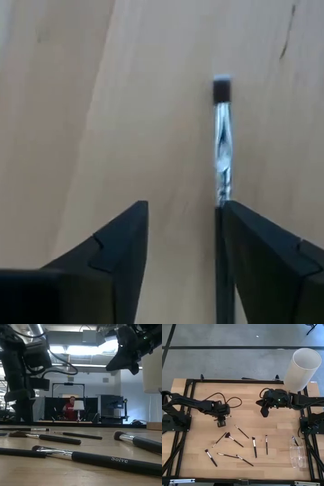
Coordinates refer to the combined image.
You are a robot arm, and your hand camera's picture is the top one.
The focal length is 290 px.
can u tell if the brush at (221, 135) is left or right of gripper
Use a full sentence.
The side of the gripper that the brush at (221, 135) is on is the right.
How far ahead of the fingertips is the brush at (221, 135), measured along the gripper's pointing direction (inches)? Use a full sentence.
Along where the gripper points, the separation between its tips and the brush at (221, 135) is 0.8 in.
